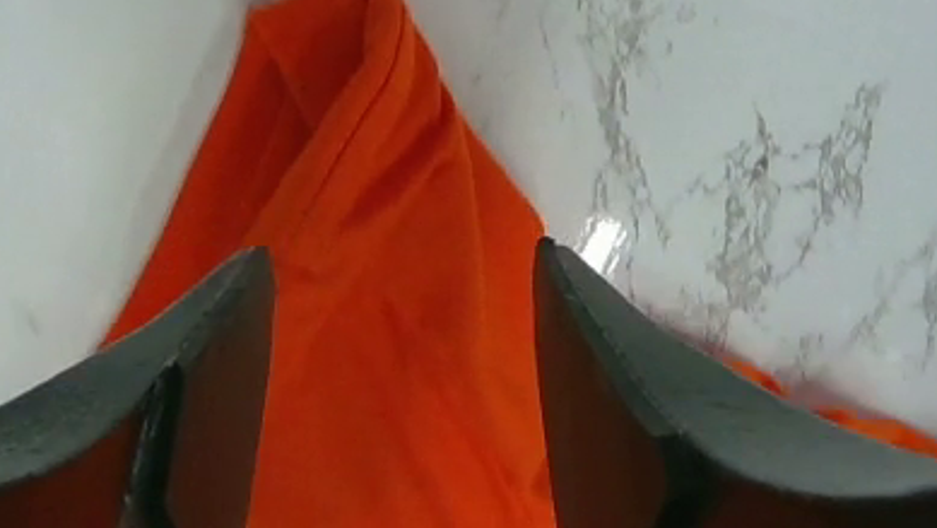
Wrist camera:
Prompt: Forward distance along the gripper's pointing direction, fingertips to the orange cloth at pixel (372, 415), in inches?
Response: Around 1.5 in forward.

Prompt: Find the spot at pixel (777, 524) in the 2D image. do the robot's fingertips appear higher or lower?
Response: The robot's fingertips are higher in the 2D image.

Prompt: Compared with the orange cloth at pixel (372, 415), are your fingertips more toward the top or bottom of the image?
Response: The fingertips are closer to the top edge than the orange cloth at pixel (372, 415).

